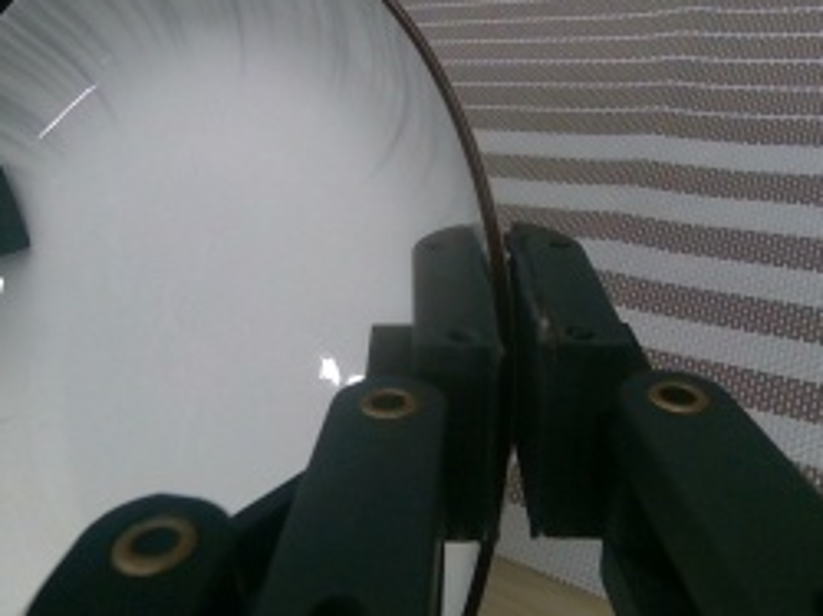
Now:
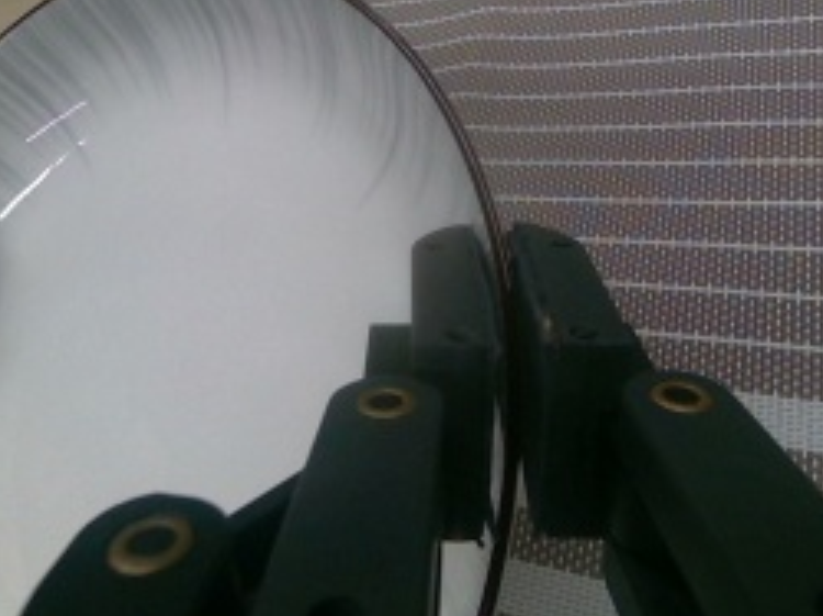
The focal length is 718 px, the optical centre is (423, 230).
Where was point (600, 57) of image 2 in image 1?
out of view
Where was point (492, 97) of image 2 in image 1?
out of view
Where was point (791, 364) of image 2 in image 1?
out of view
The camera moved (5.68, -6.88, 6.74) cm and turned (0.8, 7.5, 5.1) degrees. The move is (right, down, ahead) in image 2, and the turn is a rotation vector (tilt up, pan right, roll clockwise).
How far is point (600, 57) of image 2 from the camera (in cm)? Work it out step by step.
Match in image 1: out of view, so can't triangulate
Estimated depth ≈ 23.0 cm
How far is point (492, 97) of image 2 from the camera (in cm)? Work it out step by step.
Match in image 1: out of view, so can't triangulate
Estimated depth ≈ 23.8 cm
